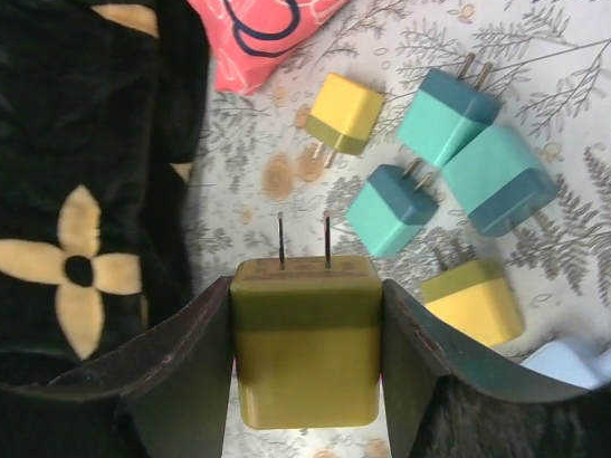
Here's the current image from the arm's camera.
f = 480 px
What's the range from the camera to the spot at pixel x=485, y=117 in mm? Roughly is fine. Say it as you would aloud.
Two hundred sixty-one millimetres.
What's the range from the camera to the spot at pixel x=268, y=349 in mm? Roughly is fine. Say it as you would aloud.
One hundred thirty millimetres.
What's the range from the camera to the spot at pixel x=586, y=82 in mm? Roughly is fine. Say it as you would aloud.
Two hundred thirty-seven millimetres.
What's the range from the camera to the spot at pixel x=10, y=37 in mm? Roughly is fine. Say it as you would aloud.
Four hundred one millimetres.
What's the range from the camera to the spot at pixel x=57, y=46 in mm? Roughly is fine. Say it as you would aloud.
Four hundred six millimetres.
